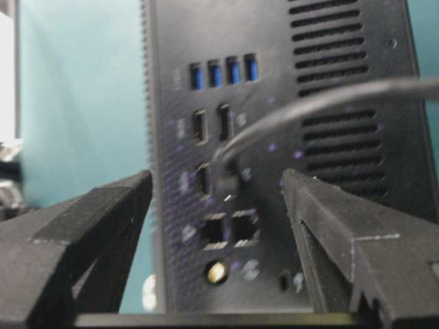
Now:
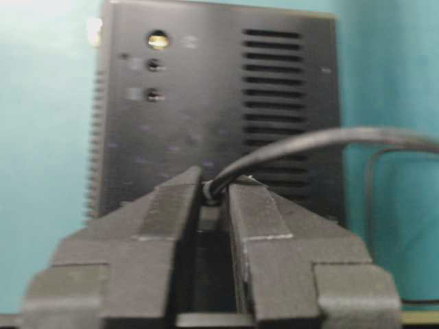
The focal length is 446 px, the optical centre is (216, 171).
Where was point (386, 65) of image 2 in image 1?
out of view
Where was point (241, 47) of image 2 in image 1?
out of view
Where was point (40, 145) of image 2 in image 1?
[141, 92]
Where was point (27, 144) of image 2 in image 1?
[130, 93]
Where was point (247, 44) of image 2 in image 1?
out of view
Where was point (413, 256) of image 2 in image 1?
out of view
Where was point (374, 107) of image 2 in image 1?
out of view
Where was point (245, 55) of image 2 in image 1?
out of view
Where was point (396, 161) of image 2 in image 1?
out of view
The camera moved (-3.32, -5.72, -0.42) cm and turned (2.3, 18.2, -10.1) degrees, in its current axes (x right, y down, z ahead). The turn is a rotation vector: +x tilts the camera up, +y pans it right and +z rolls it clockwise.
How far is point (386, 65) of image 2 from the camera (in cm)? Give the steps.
Match in image 1: out of view, so can't triangulate
Depth ≈ 43.0 cm
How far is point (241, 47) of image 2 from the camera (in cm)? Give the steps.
Match in image 1: out of view, so can't triangulate
Depth ≈ 21.2 cm
